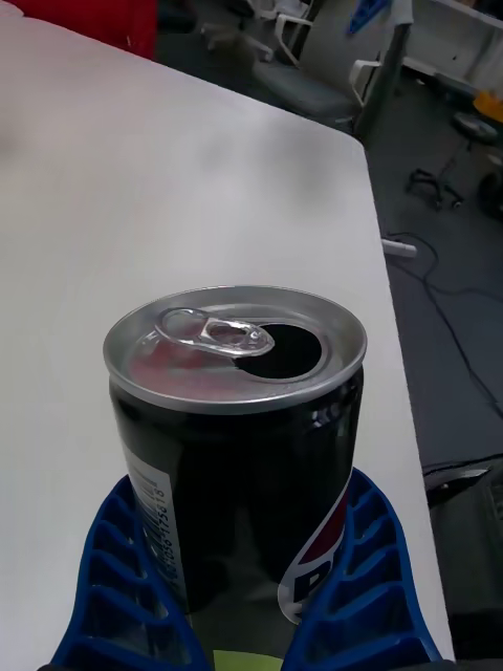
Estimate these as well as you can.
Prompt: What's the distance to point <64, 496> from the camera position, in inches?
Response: About 8.6 in from the camera.

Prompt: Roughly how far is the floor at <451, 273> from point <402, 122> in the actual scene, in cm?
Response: Around 233.1 cm.

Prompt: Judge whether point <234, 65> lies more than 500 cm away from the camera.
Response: No.

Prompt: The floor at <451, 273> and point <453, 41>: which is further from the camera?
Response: Point <453, 41> is further away.

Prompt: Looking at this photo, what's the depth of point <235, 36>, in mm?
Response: Point <235, 36> sits about 3512 mm away.

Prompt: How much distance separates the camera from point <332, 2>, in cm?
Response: I'd estimate 211.8 cm.

